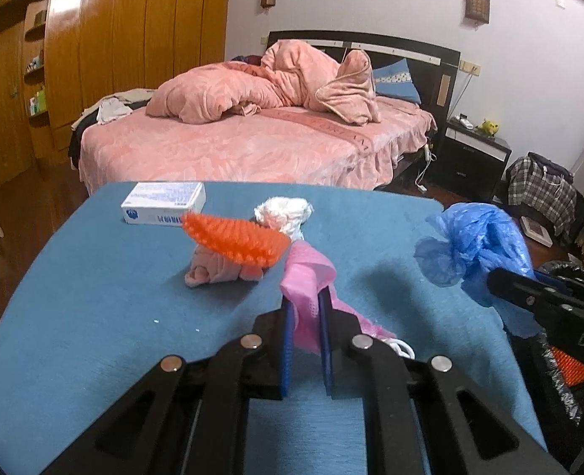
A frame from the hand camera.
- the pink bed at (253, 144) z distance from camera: 26 inches
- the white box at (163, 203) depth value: 11 inches
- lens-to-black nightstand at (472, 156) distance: 53 inches
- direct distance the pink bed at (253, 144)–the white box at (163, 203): 17 inches
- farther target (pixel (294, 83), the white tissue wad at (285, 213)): pixel (294, 83)
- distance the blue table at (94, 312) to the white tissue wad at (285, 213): 9 inches
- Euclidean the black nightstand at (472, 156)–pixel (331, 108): 45 inches
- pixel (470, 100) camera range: 56 inches
